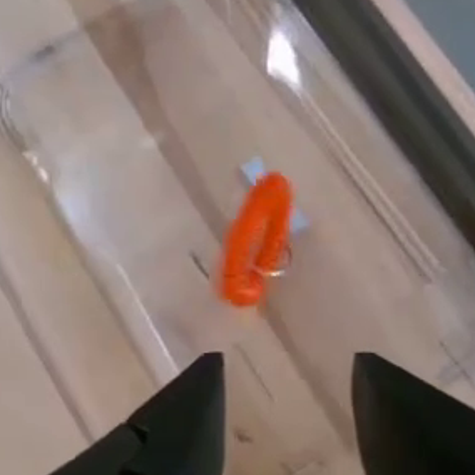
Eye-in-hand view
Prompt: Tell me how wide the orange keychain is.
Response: 2.7 centimeters

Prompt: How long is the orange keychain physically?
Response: 5.7 centimeters

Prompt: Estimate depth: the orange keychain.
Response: 22.6 centimeters

